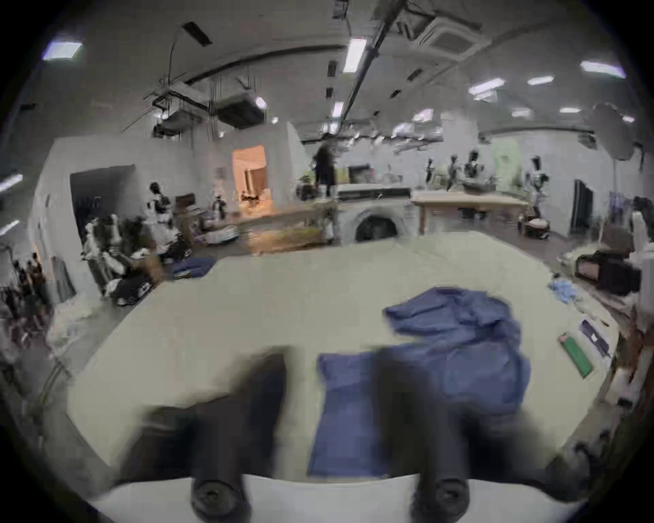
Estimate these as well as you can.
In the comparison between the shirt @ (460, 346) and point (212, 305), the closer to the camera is the shirt @ (460, 346).
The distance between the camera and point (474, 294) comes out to 18.7 inches.
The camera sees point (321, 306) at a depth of 22.3 inches.
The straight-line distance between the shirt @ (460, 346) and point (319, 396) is 12.5 inches.
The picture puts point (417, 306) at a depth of 18.8 inches.
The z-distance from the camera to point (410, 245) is 37.0 inches.
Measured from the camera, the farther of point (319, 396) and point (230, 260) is point (230, 260).
